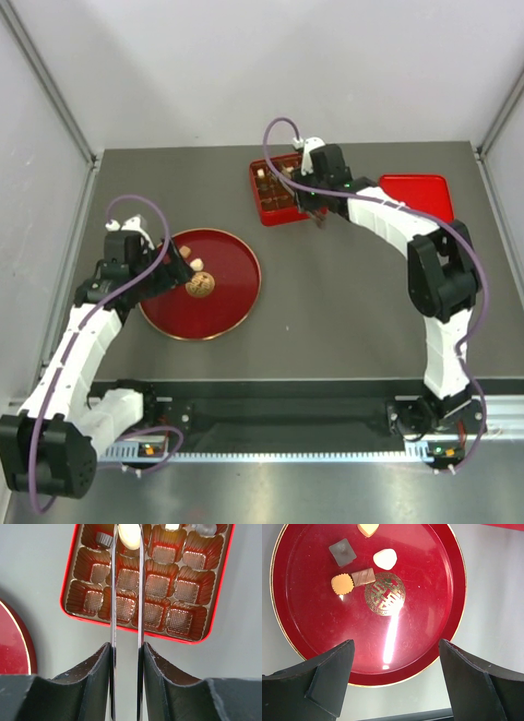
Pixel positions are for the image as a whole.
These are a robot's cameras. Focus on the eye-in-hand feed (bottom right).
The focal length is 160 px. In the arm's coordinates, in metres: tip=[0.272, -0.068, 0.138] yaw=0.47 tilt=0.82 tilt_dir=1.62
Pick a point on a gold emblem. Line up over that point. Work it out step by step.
Gold emblem: at (385, 599)
Where the gripper would land: (366, 625)
Gap right in the image ≈ 0.031 m
Gap up in the image ≈ 0.041 m
Image right, in the arm's axes = (cos(yaw), sin(yaw)) = (cos(0.47), sin(0.47)) = (0.892, 0.453)
Image up, in the arm's axes = (-sin(yaw), cos(yaw)) = (-0.453, 0.892)
Move = gap right · image right + gap up · image up = 0.031 · (0.892, 0.453) + 0.041 · (-0.453, 0.892) = (0.009, 0.051) m
Target = tip + move = (0.272, -0.068) + (0.009, 0.051) = (0.281, -0.017) m
Length of the move = √(0.009² + 0.051²) = 0.052 m
Lined up already (within 0.02 m)? 0.052 ≥ 0.02, so no
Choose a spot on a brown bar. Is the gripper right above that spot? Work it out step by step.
Brown bar: at (363, 577)
Where the gripper would land: (366, 625)
Gap right in the image ≈ -0.007 m
Gap up in the image ≈ 0.073 m
Image right, in the arm's axes = (cos(yaw), sin(yaw)) = (cos(0.47), sin(0.47)) = (0.892, 0.453)
Image up, in the arm's axes = (-sin(yaw), cos(yaw)) = (-0.453, 0.892)
Move = gap right · image right + gap up · image up = -0.007 · (0.892, 0.453) + 0.073 · (-0.453, 0.892) = (-0.039, 0.062) m
Target = tip + move = (0.272, -0.068) + (-0.039, 0.062) = (0.233, -0.006) m
Length of the move = √((-0.039)² + 0.062²) = 0.073 m
Lined up (within 0.02 m)? 0.073 ≥ 0.02, so no
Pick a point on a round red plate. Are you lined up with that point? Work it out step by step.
Round red plate: at (454, 606)
Where the gripper would land: (366, 625)
Gap right in the image ≈ 0.172 m
Gap up in the image ≈ 0.028 m
Image right, in the arm's axes = (cos(yaw), sin(yaw)) = (cos(0.47), sin(0.47)) = (0.892, 0.453)
Image up, in the arm's axes = (-sin(yaw), cos(yaw)) = (-0.453, 0.892)
Move = gap right · image right + gap up · image up = 0.172 · (0.892, 0.453) + 0.028 · (-0.453, 0.892) = (0.141, 0.103) m
Target = tip + move = (0.272, -0.068) + (0.141, 0.103) = (0.413, 0.035) m
Length of the move = √(0.141² + 0.103²) = 0.175 m
Lined up (within 0.02 m)? 0.175 ≥ 0.02, so no
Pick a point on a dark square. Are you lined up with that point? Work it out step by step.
Dark square: at (342, 552)
Where the gripper would land: (366, 625)
Gap right in the image ≈ -0.034 m
Gap up in the image ≈ 0.103 m
Image right, in the arm's axes = (cos(yaw), sin(yaw)) = (cos(0.47), sin(0.47)) = (0.892, 0.453)
Image up, in the arm's axes = (-sin(yaw), cos(yaw)) = (-0.453, 0.892)
Move = gap right · image right + gap up · image up = -0.034 · (0.892, 0.453) + 0.103 · (-0.453, 0.892) = (-0.077, 0.076) m
Target = tip + move = (0.272, -0.068) + (-0.077, 0.076) = (0.195, 0.008) m
Length of the move = √((-0.077)² + 0.076²) = 0.108 m
Lined up (within 0.02 m)? 0.108 ≥ 0.02, so no
